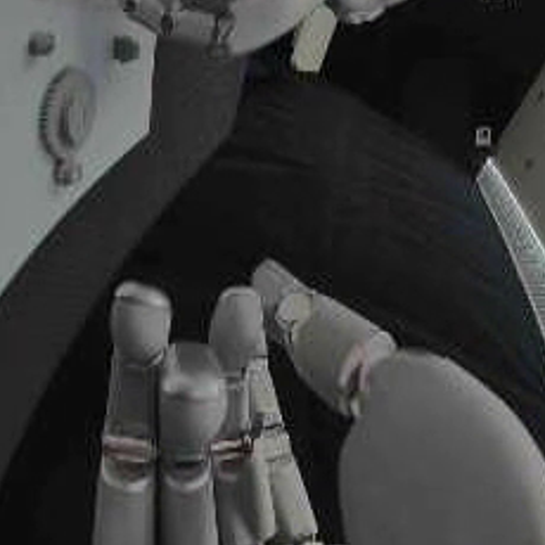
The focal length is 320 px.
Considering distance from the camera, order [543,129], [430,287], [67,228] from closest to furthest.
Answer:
[67,228] → [430,287] → [543,129]

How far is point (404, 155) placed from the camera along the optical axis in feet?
5.743

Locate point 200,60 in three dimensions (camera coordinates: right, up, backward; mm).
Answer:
(-109, 250, -438)

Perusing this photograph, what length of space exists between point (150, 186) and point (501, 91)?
2.234m

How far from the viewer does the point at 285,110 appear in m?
1.585

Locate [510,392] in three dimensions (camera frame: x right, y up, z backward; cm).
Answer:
(87.6, -31.7, -91.6)

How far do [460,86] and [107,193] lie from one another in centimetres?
220.0

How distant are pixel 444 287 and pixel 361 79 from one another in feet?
4.542

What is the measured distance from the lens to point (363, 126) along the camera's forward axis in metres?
1.789

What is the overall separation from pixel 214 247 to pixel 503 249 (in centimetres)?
164.1

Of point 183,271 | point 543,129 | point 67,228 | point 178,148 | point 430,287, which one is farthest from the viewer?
point 543,129

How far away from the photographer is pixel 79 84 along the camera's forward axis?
21.3 centimetres

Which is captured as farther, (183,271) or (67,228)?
(183,271)

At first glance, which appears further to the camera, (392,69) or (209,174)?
(392,69)

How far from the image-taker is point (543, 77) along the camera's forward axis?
1.420 meters

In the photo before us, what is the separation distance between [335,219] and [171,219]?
0.571m

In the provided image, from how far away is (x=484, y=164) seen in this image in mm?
1984

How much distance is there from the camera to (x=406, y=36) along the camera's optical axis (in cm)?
174.4

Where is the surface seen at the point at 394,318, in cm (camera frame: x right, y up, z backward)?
(38.7, -10.9, -95.8)

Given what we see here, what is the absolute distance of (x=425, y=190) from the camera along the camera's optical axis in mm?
1576

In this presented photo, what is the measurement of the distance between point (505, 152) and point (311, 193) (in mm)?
1552

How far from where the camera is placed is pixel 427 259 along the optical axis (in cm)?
121.0
